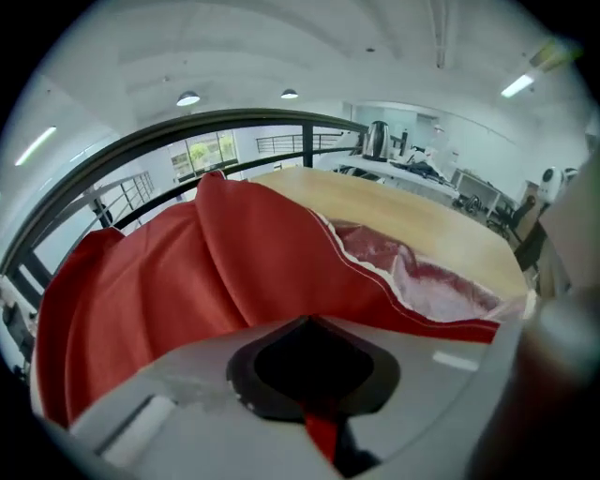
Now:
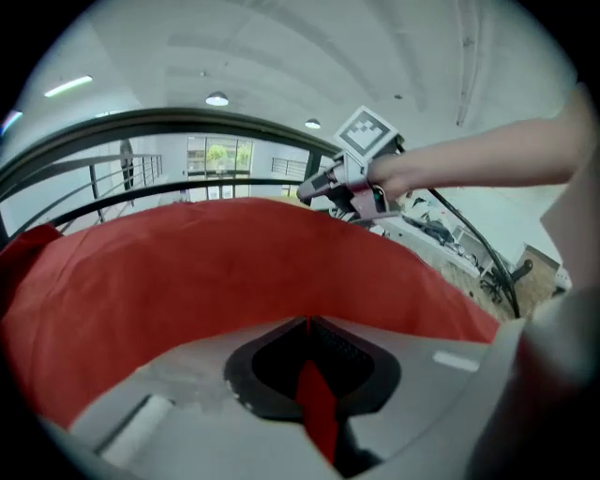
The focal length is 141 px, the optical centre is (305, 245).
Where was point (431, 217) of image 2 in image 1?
[417, 160]
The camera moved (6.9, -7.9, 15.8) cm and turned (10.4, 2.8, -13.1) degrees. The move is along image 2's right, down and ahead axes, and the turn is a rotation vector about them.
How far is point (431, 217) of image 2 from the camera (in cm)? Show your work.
Same point in image 1: (417, 160)
Lens distortion: too large to triangulate
Depth ≈ 52.5 cm
